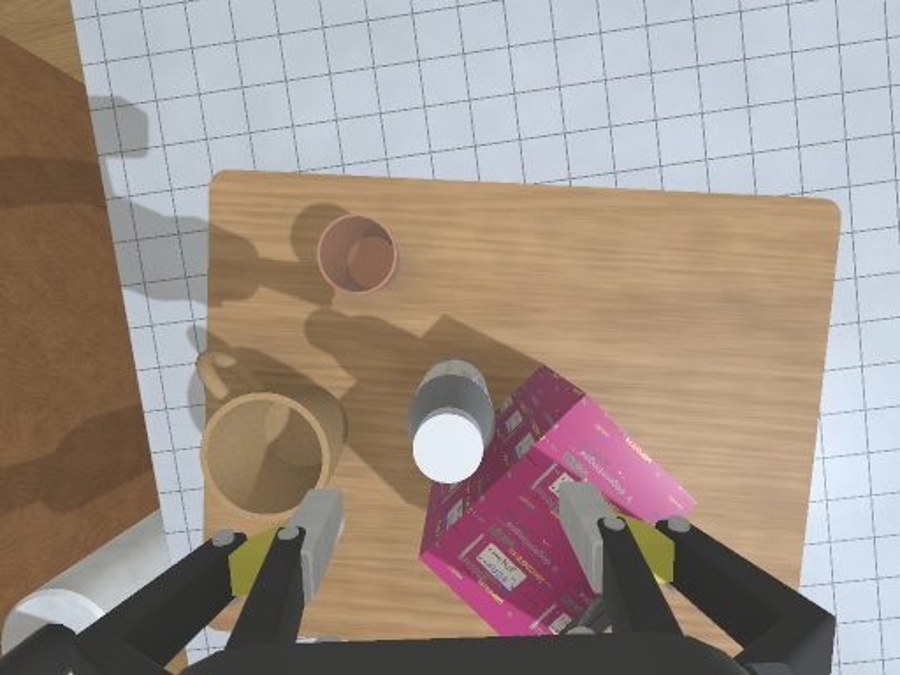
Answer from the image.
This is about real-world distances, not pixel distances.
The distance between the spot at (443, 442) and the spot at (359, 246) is 180 mm.
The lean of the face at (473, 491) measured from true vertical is 1 degree.
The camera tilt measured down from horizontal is 86 degrees.
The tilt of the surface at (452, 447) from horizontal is 0 degrees.
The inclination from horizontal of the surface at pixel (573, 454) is 0 degrees.
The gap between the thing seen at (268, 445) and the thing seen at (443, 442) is 54 mm.
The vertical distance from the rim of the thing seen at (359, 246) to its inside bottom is 47 mm.
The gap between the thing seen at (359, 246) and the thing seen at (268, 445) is 70 mm.
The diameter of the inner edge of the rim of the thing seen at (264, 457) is 71 mm.
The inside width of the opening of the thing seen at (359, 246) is 46 mm.
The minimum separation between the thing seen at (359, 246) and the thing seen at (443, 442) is 61 mm.
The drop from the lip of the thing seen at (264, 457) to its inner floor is 65 mm.
